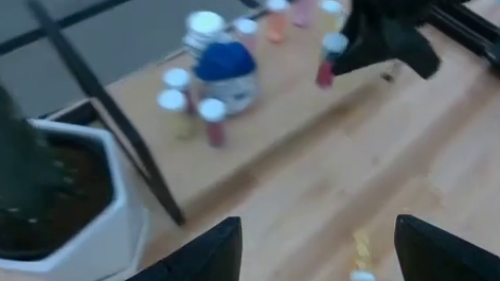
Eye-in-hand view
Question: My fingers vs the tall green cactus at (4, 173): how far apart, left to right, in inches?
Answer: From here, 7.4 inches to the left.

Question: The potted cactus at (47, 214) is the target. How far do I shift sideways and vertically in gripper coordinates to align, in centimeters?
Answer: Move 20.4 centimeters to the left and 7.1 centimeters down.

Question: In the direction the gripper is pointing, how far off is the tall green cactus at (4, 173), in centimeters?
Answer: Estimated 10.2 centimeters.

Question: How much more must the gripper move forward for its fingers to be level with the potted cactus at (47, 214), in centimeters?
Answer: Roughly 14.9 centimeters ahead of the tips.

